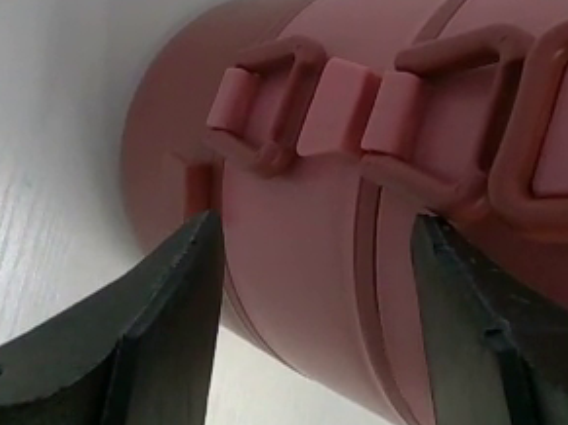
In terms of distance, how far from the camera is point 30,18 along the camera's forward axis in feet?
0.923

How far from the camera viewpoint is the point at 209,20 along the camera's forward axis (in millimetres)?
297

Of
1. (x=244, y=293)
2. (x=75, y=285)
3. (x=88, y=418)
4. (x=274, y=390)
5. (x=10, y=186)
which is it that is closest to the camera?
(x=88, y=418)

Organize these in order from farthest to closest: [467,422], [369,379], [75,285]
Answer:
1. [75,285]
2. [369,379]
3. [467,422]

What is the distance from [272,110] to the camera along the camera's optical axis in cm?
19.7

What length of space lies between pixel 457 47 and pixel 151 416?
0.092 m

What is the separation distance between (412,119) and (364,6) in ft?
0.190

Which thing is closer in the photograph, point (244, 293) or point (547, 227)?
point (547, 227)

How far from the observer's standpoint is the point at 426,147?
152 millimetres

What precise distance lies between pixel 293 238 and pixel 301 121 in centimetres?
2.9

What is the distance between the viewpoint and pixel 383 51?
0.177m

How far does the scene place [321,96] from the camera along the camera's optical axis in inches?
6.90

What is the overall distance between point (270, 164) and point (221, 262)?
0.050 meters

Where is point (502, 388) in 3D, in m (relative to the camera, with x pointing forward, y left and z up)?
(0.081, -0.023, -0.019)

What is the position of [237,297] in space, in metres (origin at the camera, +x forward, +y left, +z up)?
(0.227, 0.013, -0.024)

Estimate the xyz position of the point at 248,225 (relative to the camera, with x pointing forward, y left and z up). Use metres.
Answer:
(0.209, 0.009, -0.003)

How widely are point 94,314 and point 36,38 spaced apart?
8.40 inches

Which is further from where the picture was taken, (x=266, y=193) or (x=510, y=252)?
(x=266, y=193)

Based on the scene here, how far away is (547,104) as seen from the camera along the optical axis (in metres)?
0.126

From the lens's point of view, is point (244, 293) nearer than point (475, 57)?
No

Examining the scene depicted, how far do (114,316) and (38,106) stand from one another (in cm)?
21.3

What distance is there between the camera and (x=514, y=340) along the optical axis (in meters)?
0.086

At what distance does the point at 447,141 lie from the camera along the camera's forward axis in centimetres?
14.7
